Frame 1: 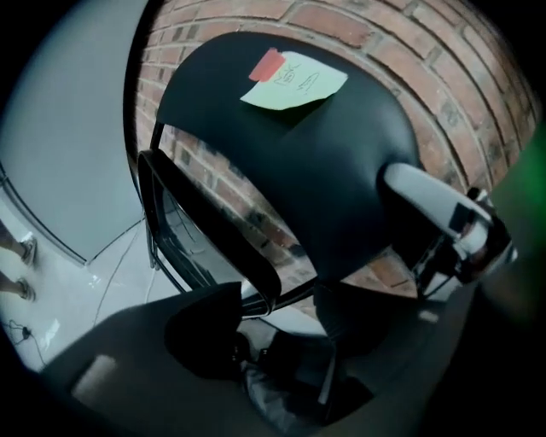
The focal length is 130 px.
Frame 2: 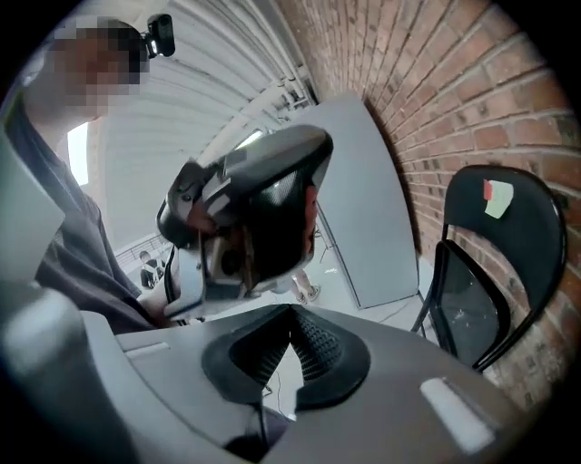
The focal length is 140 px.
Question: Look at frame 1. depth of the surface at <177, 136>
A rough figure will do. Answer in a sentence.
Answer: In camera coordinates, the surface at <177, 136> has a depth of 9 in.

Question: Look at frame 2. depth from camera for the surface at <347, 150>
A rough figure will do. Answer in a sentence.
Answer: From the lens, the surface at <347, 150> is about 25 in away.

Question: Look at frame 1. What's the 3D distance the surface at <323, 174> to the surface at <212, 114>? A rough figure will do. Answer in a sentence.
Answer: A string stretched from the surface at <323, 174> to the surface at <212, 114> would measure 7 in.

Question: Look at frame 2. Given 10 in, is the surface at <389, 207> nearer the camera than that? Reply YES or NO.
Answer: NO

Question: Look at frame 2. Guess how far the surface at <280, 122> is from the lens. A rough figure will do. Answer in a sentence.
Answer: The surface at <280, 122> sits 102 in from the camera.

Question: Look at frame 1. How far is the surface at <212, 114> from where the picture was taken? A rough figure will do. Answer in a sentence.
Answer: The distance between the camera and the surface at <212, 114> comes out to 6 in.

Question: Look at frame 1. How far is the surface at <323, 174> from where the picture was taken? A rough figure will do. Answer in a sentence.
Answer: The surface at <323, 174> is at a depth of 5 in.

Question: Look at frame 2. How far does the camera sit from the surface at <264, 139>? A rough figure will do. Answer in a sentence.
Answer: As far as I can tell, the surface at <264, 139> is 4 in from the camera.

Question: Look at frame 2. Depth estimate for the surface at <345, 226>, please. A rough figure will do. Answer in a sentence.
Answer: The surface at <345, 226> has a depth from the camera of 31 in.

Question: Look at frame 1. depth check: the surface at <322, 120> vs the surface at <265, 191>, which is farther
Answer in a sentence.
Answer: Depth comparison of the surface at <322, 120> and the surface at <265, 191>: the farther is the surface at <265, 191>.

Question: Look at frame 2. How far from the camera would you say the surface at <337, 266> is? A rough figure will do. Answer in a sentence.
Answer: The distance from the camera to the surface at <337, 266> is 36 in.

